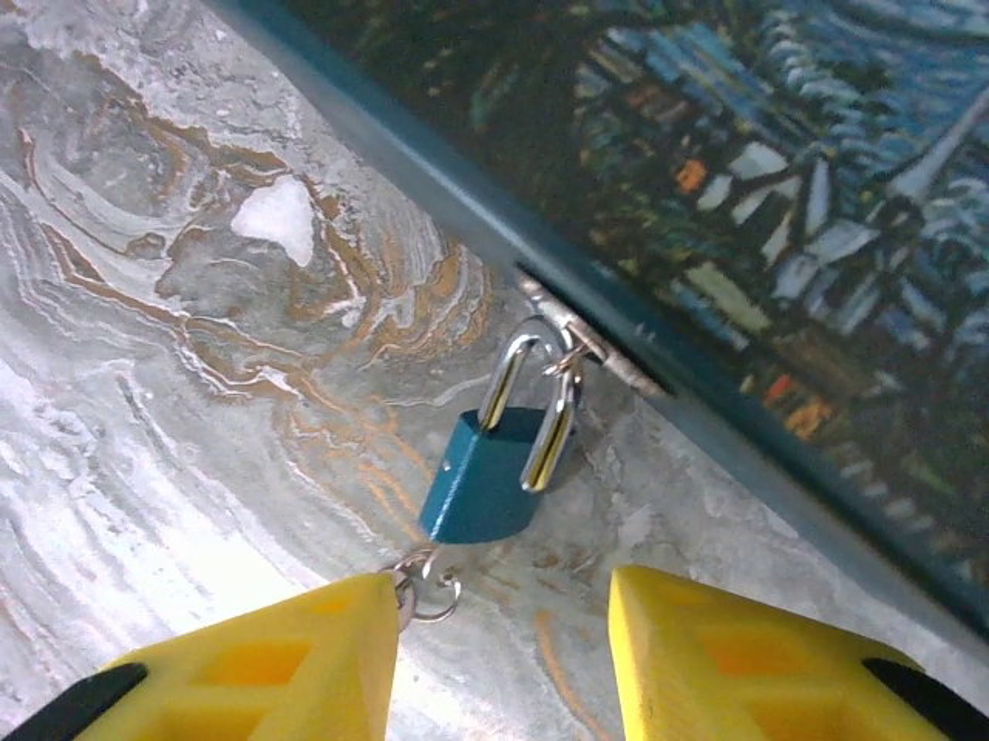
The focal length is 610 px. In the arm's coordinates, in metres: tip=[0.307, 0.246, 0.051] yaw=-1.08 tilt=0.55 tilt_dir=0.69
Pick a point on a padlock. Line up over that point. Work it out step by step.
Padlock: pixel (502, 454)
Going straight down, the gripper lands at: (523, 552)
Offset right in the picture ~ -0.001 m
Offset up in the picture ~ 0.022 m
Picture right, in the arm's axes = (cos(yaw), sin(yaw)) = (cos(-1.08), sin(-1.08)) = (0.471, -0.882)
Picture up, in the arm's axes = (-sin(yaw), cos(yaw)) = (0.882, 0.471)
Move = offset right * picture right + offset up * picture up = -0.001 * (0.471, -0.882) + 0.022 * (0.882, 0.471) = (0.019, 0.011) m
Target = tip + move = (0.307, 0.246) + (0.019, 0.011) = (0.326, 0.257) m
Length of the move = sqrt(0.019**2 + 0.011**2) = 0.022 m
Lined up to begin with (within 0.02 m)? 0.022 >= 0.02, so no
